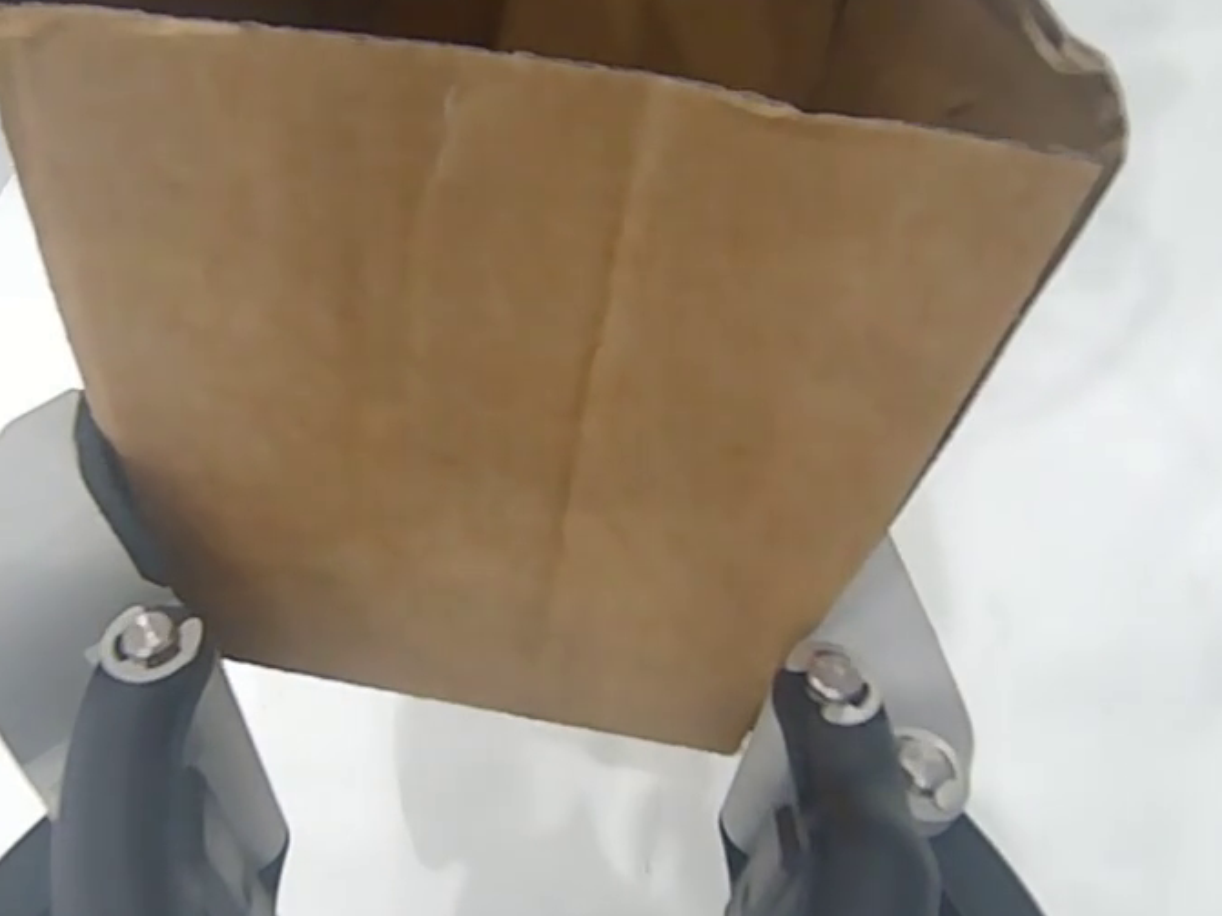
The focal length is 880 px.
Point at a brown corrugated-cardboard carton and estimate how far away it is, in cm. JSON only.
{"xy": [549, 172], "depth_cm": 6.0}
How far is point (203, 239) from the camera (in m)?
0.068
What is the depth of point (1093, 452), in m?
0.186
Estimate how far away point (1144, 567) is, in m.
0.173
